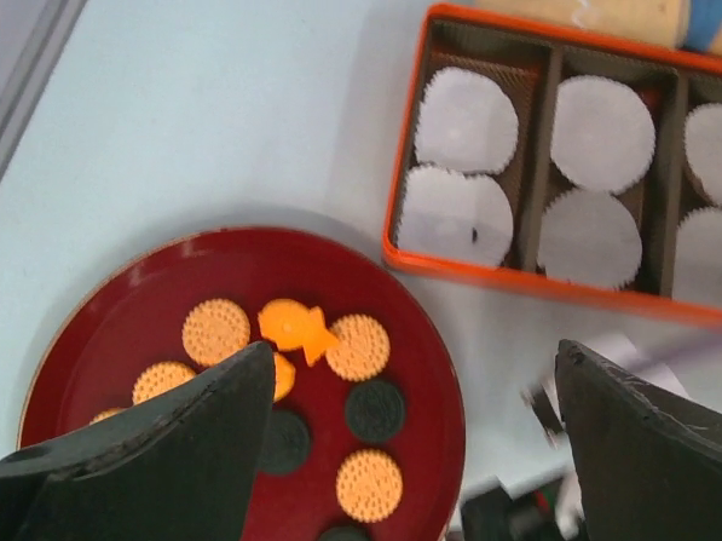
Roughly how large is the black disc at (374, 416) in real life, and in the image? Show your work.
Physical size ≈ 4.6 cm
Edges: (374, 379), (374, 443)
Size in pixels = 443 − 379 = 64 px
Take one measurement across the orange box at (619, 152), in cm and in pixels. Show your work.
Physical size ≈ 20.9 cm
Edges: (592, 304), (640, 44)
Size in pixels = √((640 − 592)² + (304 − 44)²) = 264 px
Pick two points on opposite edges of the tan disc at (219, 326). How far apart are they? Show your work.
Physical size ≈ 5.1 cm
Edges: (184, 348), (244, 312)
Size in pixels = √((244 − 184)² + (348 − 312)²) = 70 px
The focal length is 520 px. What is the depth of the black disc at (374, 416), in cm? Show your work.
Depth = focal length × physical size ÷ size in pixels = 520 × 4.6 ÷ 64 = 37.4 cm
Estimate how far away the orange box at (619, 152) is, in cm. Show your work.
Depth = focal length × physical size ÷ size in pixels = 520 × 20.9 ÷ 264 = 41.2 cm
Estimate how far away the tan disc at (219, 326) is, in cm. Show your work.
Depth = focal length × physical size ÷ size in pixels = 520 × 5.1 ÷ 70 = 37.9 cm
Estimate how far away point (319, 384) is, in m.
0.39
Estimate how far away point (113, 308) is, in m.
0.38
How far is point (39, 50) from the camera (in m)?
0.43
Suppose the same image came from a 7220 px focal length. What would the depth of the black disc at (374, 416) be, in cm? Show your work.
Depth = focal length × physical size ÷ size in pixels = 7220 × 4.6 ÷ 64 = 518.9 cm
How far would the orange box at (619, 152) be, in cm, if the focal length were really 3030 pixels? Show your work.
Depth = focal length × physical size ÷ size in pixels = 3030 × 20.9 ÷ 264 = 239.9 cm
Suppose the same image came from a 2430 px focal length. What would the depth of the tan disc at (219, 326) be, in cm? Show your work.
Depth = focal length × physical size ÷ size in pixels = 2430 × 5.1 ÷ 70 = 177.0 cm
